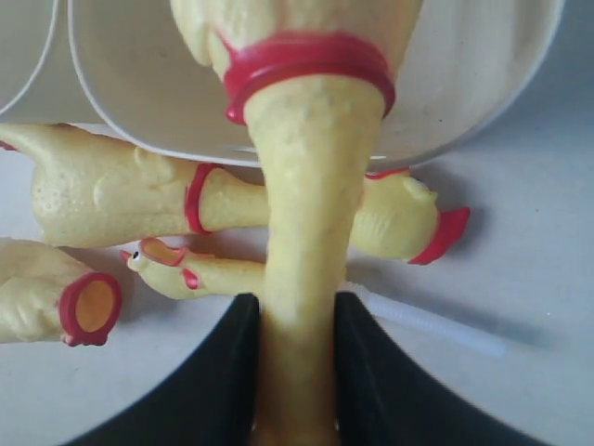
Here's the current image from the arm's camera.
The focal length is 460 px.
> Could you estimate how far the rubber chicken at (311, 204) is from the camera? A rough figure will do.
9 cm
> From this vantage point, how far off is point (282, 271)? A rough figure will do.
9 cm
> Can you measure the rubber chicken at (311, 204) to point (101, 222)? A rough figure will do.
23 cm
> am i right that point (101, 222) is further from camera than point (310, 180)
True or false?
true
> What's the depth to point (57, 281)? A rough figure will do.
32 cm
